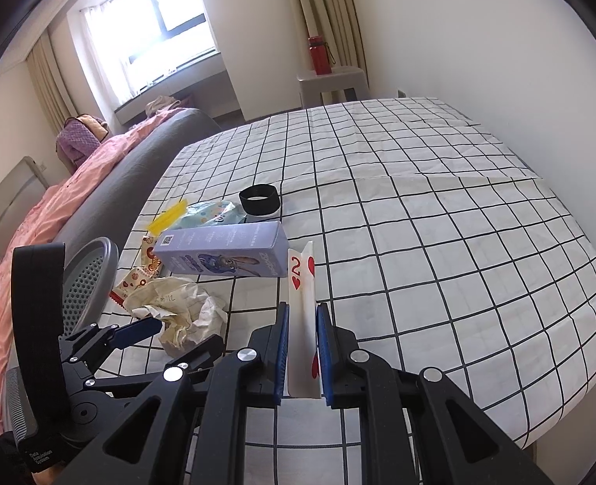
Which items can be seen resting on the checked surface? A box, a black ring-shaped item, wrappers and crumpled paper.
Give me the depth of point (x=236, y=255). I need it in cm. Approx. 20.7 centimetres
does the playing card at (x=301, y=300) sit closer to the lens than point (x=223, y=89) does
Write 1 for yes and 0 for no. 1
Tell me how far into the scene the bed at (x=439, y=242) sits, measured from the camera. I need it in cm. Approx. 20.3 centimetres
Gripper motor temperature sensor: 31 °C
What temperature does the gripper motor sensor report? It reports 31 °C.
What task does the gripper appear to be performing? The gripper appears to be picking up or holding a playing card over the table.
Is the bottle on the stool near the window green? No, the bottle is red.
